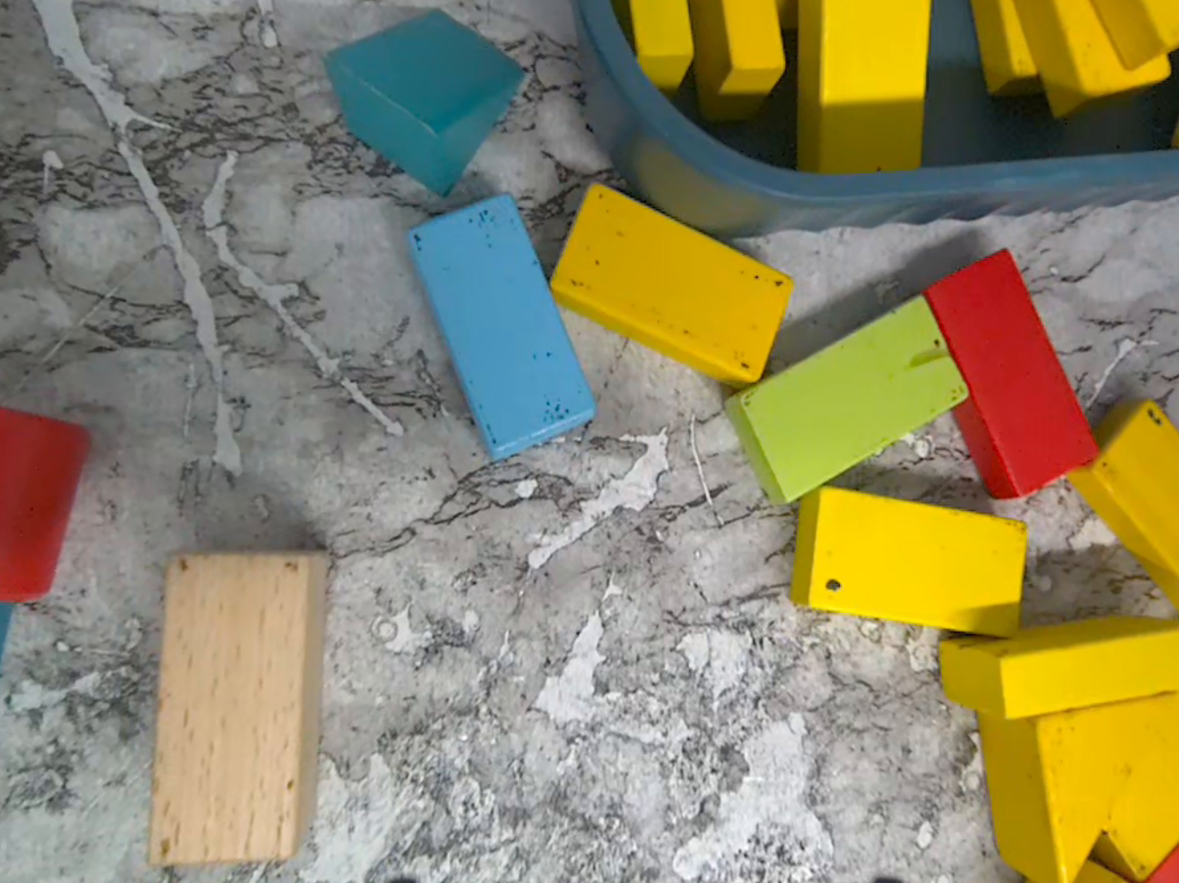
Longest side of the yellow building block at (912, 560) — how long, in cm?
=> About 6.2 centimetres
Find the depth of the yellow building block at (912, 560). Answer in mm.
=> About 229 millimetres
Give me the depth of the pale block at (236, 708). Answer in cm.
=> About 18.3 centimetres
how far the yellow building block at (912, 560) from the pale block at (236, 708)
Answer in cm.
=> About 16.2 centimetres
